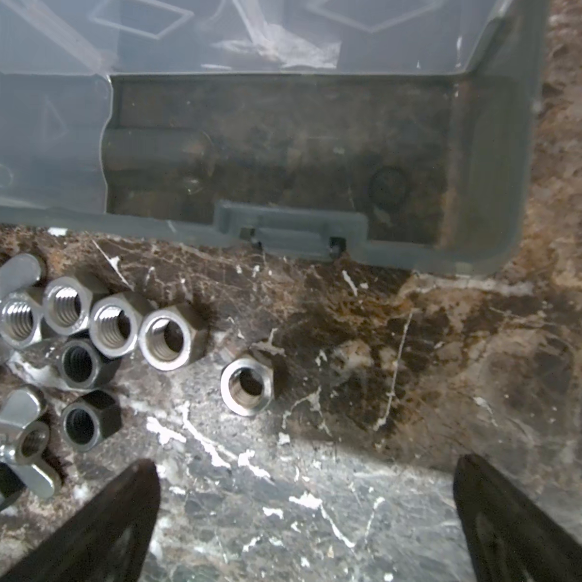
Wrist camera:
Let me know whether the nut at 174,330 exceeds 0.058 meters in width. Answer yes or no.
No.

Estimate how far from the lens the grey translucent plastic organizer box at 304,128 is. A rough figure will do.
0.13 meters.

